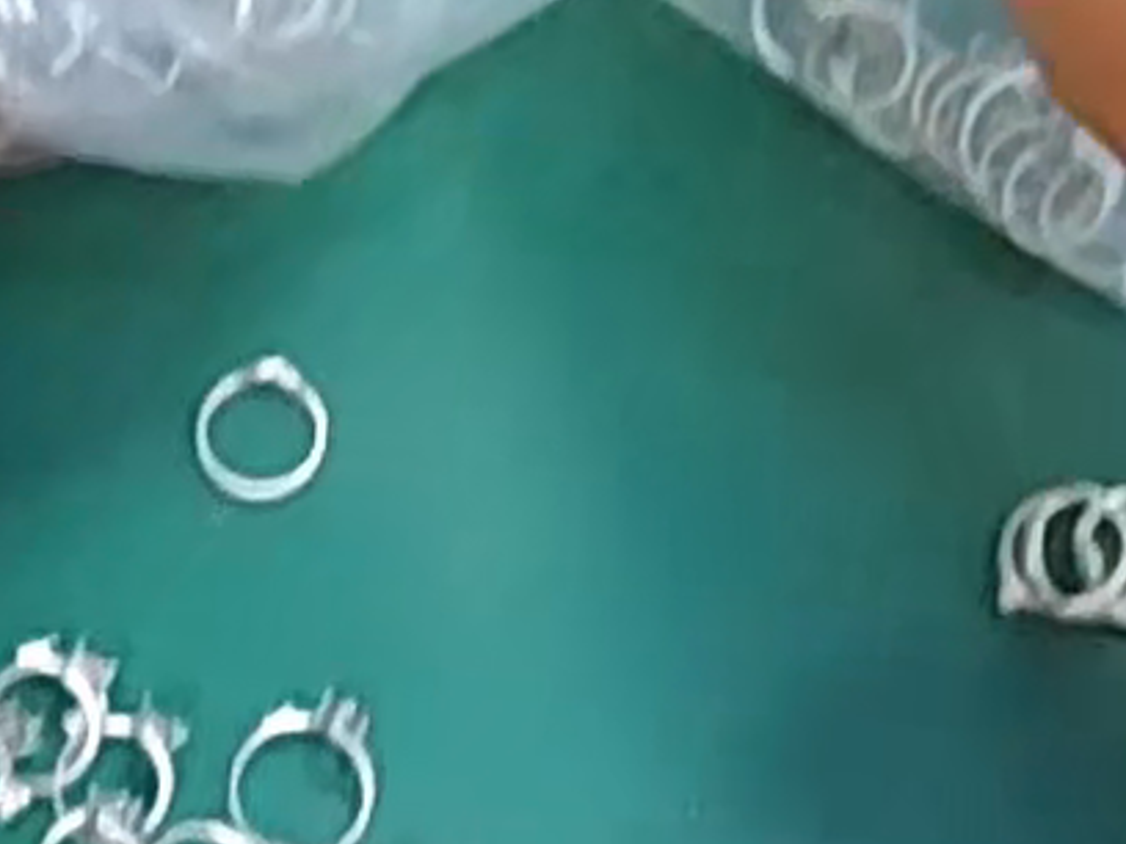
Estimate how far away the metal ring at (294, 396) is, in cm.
34.8
